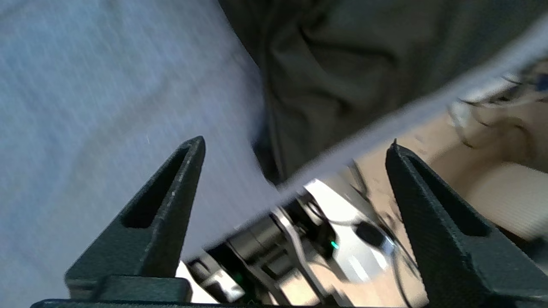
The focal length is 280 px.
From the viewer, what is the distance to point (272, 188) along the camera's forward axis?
0.720ft

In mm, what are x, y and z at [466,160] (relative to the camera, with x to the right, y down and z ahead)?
(755, 7, 1093)

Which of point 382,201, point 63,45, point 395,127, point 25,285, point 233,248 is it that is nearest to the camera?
point 63,45

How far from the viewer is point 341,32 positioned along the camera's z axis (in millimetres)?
151

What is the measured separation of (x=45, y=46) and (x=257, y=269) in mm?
628

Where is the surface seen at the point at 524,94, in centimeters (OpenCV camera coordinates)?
(94.7, -24.4, 104.9)

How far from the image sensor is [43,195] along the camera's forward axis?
6.00 inches

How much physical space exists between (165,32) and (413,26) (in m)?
0.137

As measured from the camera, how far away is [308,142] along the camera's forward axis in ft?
0.577

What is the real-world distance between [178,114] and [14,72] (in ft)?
0.250

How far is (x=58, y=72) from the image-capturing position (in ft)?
0.445

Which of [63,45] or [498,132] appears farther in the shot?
[498,132]

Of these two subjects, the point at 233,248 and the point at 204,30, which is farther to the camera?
the point at 233,248

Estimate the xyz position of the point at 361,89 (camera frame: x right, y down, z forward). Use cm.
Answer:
(5.2, -4.1, 16.7)

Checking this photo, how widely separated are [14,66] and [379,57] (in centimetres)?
18.7

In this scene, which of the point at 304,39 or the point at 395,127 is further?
the point at 395,127

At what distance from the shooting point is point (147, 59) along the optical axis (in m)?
0.148

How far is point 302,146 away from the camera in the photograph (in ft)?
0.578

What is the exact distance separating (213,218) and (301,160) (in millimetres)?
83

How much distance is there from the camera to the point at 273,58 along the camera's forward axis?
0.151 metres

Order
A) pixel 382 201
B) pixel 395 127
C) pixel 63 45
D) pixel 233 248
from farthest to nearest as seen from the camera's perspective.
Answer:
1. pixel 382 201
2. pixel 233 248
3. pixel 395 127
4. pixel 63 45

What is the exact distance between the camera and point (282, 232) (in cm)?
67.8
